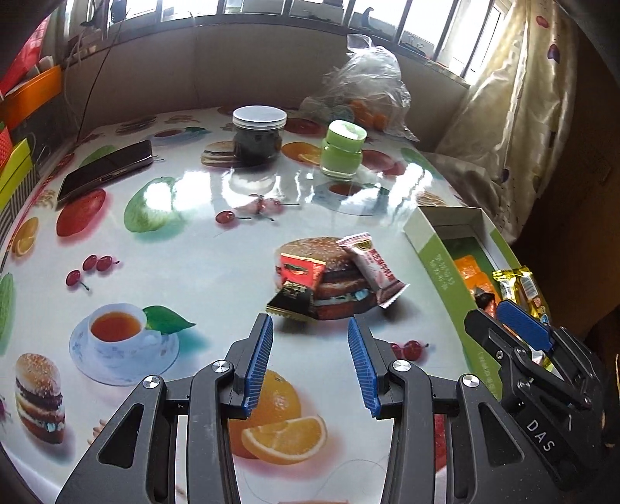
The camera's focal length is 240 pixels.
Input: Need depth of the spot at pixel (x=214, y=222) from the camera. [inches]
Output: around 8.4 inches
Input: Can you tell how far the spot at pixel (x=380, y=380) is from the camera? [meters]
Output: around 0.071 meters
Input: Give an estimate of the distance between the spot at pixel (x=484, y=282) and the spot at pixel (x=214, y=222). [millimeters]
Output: around 285 millimeters
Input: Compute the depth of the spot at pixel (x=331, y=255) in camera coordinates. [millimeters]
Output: around 216 millimeters
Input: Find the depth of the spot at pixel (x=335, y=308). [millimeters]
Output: around 185 millimeters
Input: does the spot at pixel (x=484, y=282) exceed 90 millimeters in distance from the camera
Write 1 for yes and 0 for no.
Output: 1
